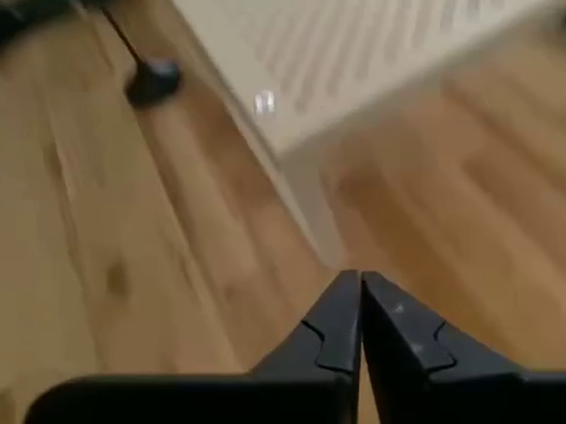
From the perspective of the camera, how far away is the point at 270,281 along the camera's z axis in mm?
323

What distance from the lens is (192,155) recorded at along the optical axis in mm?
409

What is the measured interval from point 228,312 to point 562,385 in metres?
0.302

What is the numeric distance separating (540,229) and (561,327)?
7.3 cm

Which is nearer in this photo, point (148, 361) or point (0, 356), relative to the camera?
point (148, 361)

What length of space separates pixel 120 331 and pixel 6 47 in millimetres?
482

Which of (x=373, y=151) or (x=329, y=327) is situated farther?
(x=373, y=151)

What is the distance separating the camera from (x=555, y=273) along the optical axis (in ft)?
0.874

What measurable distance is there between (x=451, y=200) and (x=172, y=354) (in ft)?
0.817

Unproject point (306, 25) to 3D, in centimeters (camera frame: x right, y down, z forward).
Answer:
(1.3, -9.7, 21.1)

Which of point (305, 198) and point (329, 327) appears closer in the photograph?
point (329, 327)

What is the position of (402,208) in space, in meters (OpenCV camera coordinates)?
(0.098, -0.003, 0.323)

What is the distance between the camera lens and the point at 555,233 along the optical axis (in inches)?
10.99

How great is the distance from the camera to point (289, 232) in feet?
1.114

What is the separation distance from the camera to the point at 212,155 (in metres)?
0.402

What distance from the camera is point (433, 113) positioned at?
1.184 ft

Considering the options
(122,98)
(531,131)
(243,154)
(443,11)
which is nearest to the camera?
(443,11)

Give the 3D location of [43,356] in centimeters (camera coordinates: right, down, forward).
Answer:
(-19.1, 11.6, 34.3)

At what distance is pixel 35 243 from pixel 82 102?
0.180 metres

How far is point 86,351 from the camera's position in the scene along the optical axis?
0.335 m

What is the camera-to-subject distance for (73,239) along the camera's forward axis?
0.394m

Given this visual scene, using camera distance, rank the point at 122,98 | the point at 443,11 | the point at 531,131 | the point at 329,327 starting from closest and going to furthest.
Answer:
the point at 329,327 → the point at 443,11 → the point at 531,131 → the point at 122,98

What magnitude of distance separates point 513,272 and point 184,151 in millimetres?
314
